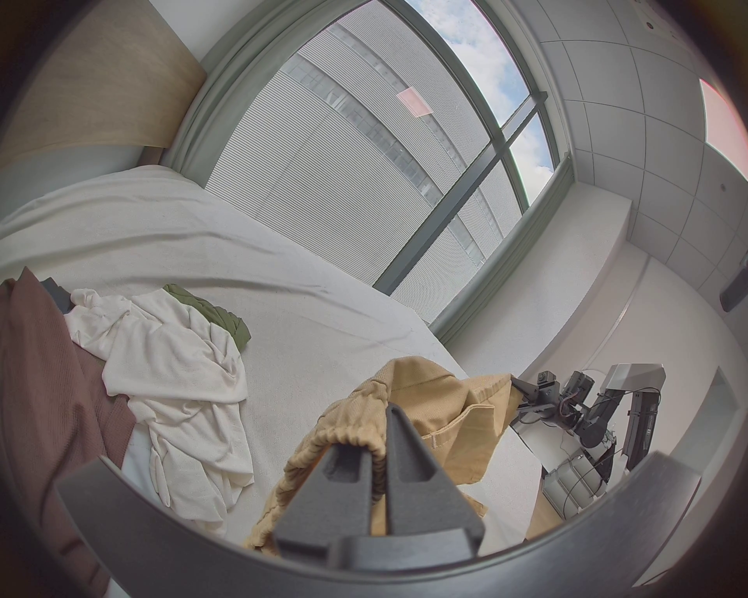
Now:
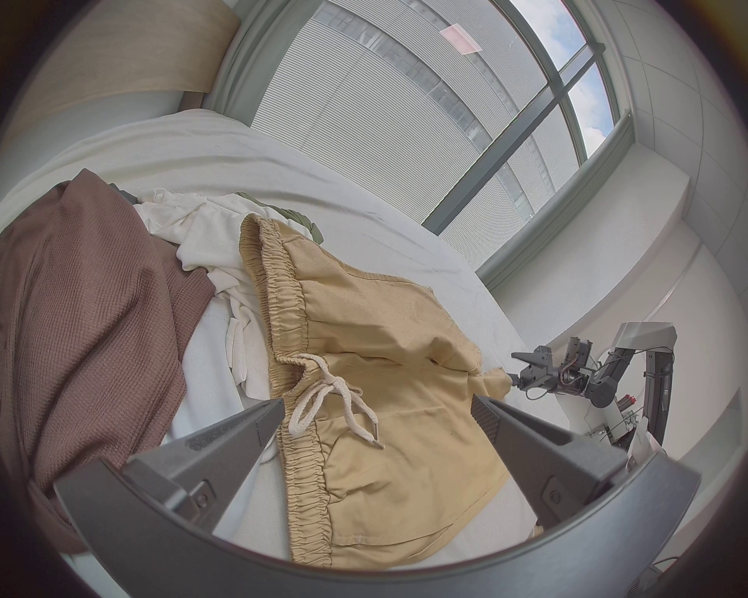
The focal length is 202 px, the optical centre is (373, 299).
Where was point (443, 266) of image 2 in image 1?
[391, 333]
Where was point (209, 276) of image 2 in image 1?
[130, 405]
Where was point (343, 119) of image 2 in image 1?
[295, 185]
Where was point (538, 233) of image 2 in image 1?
[487, 283]
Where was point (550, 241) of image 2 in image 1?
[499, 288]
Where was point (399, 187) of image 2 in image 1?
[350, 251]
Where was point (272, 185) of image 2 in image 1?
[207, 268]
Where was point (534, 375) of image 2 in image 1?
moved
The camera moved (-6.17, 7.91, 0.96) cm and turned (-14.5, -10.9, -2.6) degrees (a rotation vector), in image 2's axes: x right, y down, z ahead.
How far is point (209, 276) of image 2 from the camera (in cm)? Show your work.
In image 1: (130, 405)
Lens distortion: too large to triangulate
Depth by eye ≈ 15.2 cm
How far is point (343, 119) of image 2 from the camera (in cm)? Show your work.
In image 1: (295, 185)
Lens distortion: too large to triangulate
Depth by eye ≈ 84.6 cm
